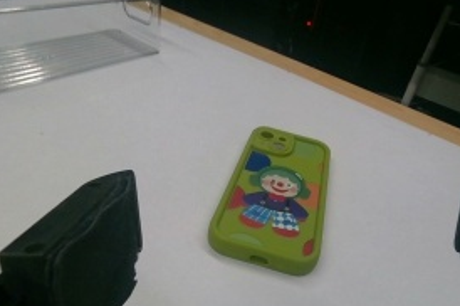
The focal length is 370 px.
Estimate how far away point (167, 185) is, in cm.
27.9
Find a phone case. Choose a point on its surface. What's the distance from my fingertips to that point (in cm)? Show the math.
Where the fingertips would meet: at (293, 184), depth: about 11.2 cm
Phone case: at (269, 217), depth: about 25.4 cm
Ahead = object depth - fingertip depth = 25.4 - 11.2 = 14.2 cm
Right of the fingertips: about -0.5 cm
Down from the fingertips: about 3.2 cm
Distance = sqrt(ahead^2 + right^2 + down^2) = sqrt(14.2^2 + (-0.5)^2 + 3.2^2) = 14.6 cm
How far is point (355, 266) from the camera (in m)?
0.249
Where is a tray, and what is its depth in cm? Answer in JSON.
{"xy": [9, 32], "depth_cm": 34.6}
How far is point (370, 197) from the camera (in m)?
0.313
